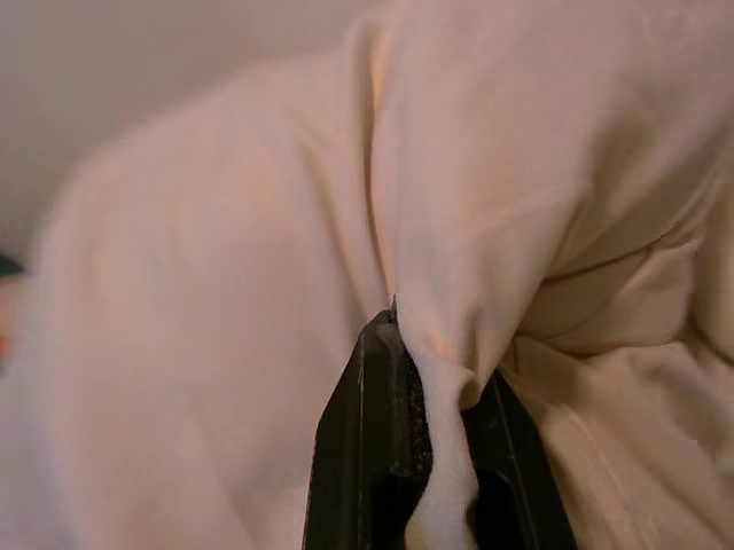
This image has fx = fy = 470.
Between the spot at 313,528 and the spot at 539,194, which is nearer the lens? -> The spot at 313,528
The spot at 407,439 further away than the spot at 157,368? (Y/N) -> N
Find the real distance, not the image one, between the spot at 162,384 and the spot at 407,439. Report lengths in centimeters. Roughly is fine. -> 7 centimeters
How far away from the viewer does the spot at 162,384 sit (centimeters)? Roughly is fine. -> 11 centimeters
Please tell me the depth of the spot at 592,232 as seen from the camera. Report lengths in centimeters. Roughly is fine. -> 9 centimeters
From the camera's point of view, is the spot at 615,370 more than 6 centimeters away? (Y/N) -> Y
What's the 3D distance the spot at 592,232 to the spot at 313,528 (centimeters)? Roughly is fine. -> 7 centimeters
